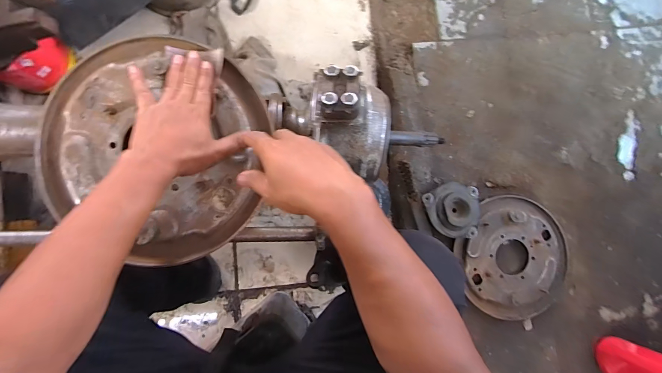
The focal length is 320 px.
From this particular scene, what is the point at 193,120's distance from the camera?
38.7 centimetres

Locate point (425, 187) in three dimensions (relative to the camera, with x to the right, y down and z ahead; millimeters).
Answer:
(239, 3, 805)

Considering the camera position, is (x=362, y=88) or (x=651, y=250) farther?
(x=651, y=250)

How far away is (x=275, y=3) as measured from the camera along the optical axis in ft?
2.691

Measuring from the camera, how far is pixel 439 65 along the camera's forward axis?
2.734 feet

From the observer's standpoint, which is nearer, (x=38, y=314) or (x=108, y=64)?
(x=38, y=314)

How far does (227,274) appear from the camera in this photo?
77.3 centimetres

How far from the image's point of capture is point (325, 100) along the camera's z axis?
1.319ft

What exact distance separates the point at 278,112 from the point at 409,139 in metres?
0.246

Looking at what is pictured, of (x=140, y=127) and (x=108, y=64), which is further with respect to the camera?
(x=108, y=64)

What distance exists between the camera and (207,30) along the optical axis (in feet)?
2.584

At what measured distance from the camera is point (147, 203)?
331mm

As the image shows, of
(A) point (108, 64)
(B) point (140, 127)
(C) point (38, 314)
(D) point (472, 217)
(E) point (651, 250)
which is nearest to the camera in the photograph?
(C) point (38, 314)

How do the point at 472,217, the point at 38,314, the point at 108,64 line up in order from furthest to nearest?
1. the point at 472,217
2. the point at 108,64
3. the point at 38,314

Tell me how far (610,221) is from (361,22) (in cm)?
84.3

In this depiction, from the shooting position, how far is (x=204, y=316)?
2.503 feet

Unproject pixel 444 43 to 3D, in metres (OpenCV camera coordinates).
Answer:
(0.298, -0.373, 0.837)

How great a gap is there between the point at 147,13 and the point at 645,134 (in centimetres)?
134.4

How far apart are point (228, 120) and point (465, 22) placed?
0.734 m

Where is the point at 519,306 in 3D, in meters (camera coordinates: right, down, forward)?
(0.461, 0.294, 0.783)

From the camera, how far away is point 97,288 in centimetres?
29.1

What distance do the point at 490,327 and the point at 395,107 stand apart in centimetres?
59.5

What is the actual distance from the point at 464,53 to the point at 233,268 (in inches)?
31.70
